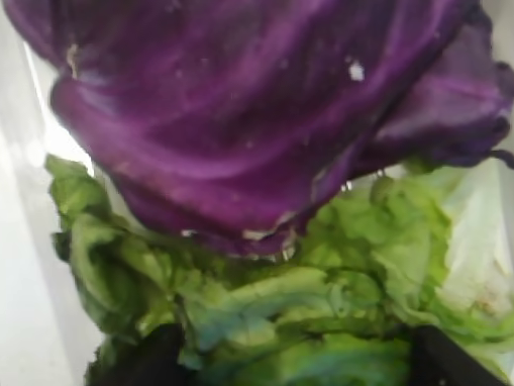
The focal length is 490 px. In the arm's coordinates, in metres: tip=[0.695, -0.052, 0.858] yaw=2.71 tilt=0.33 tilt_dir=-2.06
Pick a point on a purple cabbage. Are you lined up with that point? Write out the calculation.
Purple cabbage: at (258, 101)
Going straight down, the gripper lands at: (298, 363)
Error right in the image ≈ -0.009 m
Error up in the image ≈ 0.058 m
Image right, in the arm's axes = (cos(yaw), sin(yaw)) = (cos(2.71), sin(2.71)) = (-0.908, 0.418)
Image up, in the arm's axes = (-sin(yaw), cos(yaw)) = (-0.418, -0.908)
Move = error right · image right + error up · image up = -0.009 · (-0.908, 0.418) + 0.058 · (-0.418, -0.908) = (-0.016, -0.056) m
New position = tip + move = (0.695, -0.052) + (-0.016, -0.056) = (0.679, -0.108) m
Length of the move = √((-0.016)² + (-0.056)²) = 0.058 m
Lined up (within 0.02 m)? 0.058 ≥ 0.02, so no
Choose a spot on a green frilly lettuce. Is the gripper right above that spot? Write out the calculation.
Green frilly lettuce: at (378, 254)
Going straight down, the gripper lands at: (298, 363)
Error right in the image ≈ 0.017 m
Error up in the image ≈ 0.027 m
Image right, in the arm's axes = (cos(yaw), sin(yaw)) = (cos(2.71), sin(2.71)) = (-0.908, 0.418)
Image up, in the arm's axes = (-sin(yaw), cos(yaw)) = (-0.418, -0.908)
Move = error right · image right + error up · image up = 0.017 · (-0.908, 0.418) + 0.027 · (-0.418, -0.908) = (-0.027, -0.017) m
New position = tip + move = (0.695, -0.052) + (-0.027, -0.017) = (0.668, -0.069) m
Length of the move = √((-0.027)² + (-0.017)²) = 0.032 m
Lined up (within 0.02 m)? 0.032 ≥ 0.02, so no
